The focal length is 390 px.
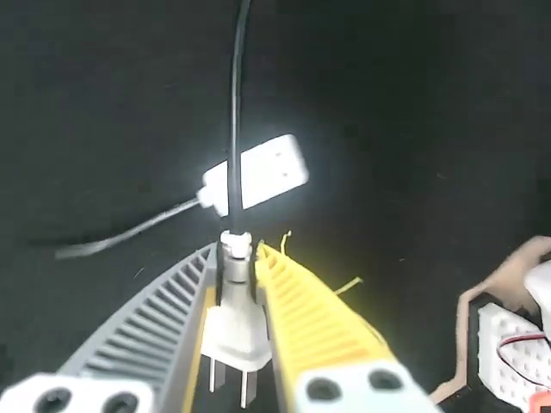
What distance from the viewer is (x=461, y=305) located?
255mm

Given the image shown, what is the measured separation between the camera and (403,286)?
25.4 cm

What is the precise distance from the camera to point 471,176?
0.819 ft

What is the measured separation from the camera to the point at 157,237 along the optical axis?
0.25 meters

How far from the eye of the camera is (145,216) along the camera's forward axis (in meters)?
0.25

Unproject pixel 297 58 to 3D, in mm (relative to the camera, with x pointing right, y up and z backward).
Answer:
(20, 90, -247)

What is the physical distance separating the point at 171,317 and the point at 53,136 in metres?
0.20

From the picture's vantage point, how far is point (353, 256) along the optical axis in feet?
0.83

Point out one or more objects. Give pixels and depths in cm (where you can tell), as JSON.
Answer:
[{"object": "white outlet socket", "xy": [258, 171], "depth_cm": 24.9}, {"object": "black cord", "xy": [233, 103]}, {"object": "black mat", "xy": [414, 103], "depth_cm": 24.8}]

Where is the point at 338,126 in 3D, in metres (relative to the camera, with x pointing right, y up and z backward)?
(0.046, 0.047, -0.249)

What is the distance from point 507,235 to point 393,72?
0.13m

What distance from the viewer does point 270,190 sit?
25.0cm

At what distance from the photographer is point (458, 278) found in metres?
0.25

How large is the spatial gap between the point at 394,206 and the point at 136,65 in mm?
186

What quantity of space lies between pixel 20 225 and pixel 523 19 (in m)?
0.34
